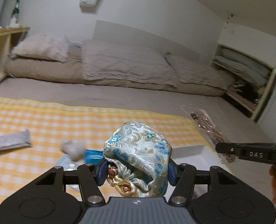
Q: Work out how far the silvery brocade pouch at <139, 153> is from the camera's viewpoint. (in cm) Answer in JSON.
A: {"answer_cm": 11.9}
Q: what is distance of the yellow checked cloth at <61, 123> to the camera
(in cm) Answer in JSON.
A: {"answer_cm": 45.4}
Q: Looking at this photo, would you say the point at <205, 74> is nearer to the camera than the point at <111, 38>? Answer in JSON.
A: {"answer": false}
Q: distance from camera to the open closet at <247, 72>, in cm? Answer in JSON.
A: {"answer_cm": 109.4}
